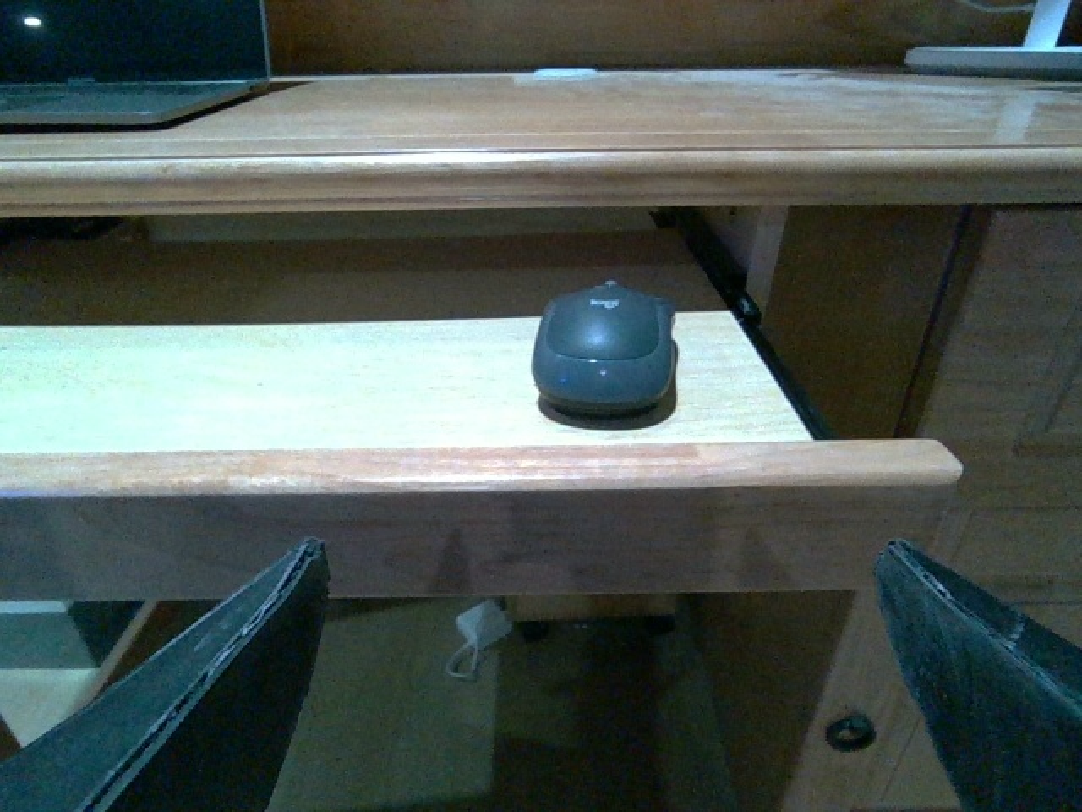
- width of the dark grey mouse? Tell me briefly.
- About 0.057 m.
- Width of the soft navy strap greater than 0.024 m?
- I can't find the soft navy strap in this picture.
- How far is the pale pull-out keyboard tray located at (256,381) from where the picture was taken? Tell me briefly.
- Roughly 0.301 m.
